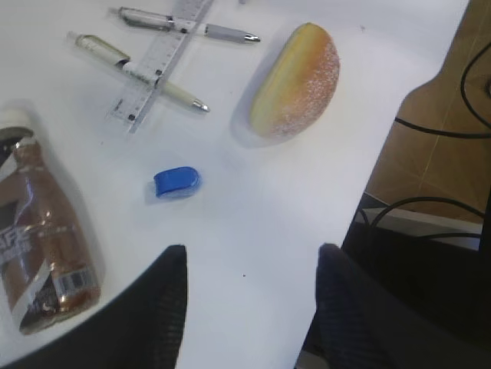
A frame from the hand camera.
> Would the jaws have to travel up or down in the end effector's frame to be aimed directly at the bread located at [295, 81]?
Up.
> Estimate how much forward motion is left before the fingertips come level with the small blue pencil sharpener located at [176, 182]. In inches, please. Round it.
7in.
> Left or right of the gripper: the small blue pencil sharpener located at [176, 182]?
Left.
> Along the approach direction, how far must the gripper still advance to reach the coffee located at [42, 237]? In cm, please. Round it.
13cm.
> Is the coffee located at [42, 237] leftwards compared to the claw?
Yes.
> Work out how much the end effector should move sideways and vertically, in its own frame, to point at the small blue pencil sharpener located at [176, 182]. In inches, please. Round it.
2in left and 2in down.
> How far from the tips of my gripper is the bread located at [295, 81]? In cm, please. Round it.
23cm.
